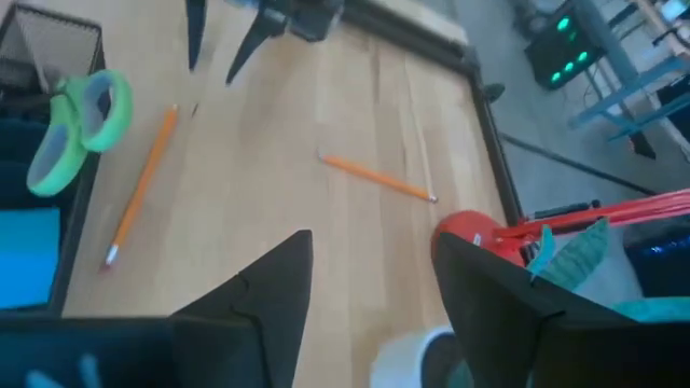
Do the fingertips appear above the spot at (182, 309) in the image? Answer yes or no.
Yes
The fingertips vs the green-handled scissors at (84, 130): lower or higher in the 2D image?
Lower
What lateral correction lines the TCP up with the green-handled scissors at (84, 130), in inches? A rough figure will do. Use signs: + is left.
6
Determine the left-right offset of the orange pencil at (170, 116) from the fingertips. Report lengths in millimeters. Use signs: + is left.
196
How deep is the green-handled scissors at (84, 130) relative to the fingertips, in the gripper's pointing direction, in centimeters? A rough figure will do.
9
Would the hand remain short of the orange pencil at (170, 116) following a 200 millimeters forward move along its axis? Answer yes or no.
Yes
